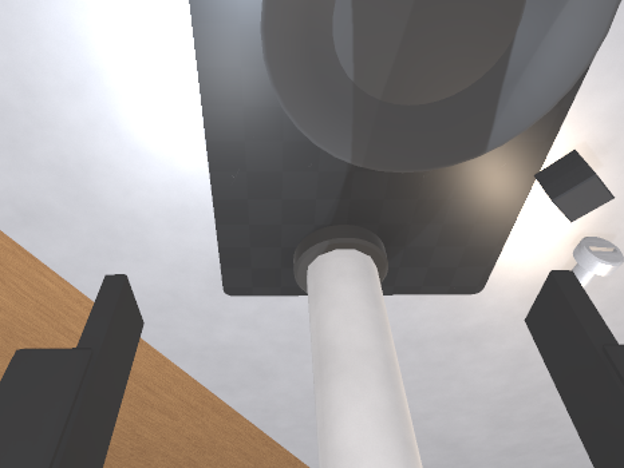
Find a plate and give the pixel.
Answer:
[437, 20]

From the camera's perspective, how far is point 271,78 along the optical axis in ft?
0.968

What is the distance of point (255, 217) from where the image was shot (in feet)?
1.349

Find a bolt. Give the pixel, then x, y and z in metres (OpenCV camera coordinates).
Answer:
(596, 260), at (0.258, 0.023, 0.435)

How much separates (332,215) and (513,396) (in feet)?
1.493

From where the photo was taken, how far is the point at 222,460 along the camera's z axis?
2.537 metres

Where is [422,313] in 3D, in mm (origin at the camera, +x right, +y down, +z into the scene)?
(124, 90, 532)

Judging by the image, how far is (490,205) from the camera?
419 millimetres

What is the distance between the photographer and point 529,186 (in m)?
0.407

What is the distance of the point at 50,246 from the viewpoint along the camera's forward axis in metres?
0.424

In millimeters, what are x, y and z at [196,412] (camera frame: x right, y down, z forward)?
(-538, 827, 2130)

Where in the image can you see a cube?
(573, 186)

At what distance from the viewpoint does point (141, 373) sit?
1870 millimetres

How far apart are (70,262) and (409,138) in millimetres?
339

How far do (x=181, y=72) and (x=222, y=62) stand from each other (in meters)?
0.031

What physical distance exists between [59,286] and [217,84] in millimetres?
1406

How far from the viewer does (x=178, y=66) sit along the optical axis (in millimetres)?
312
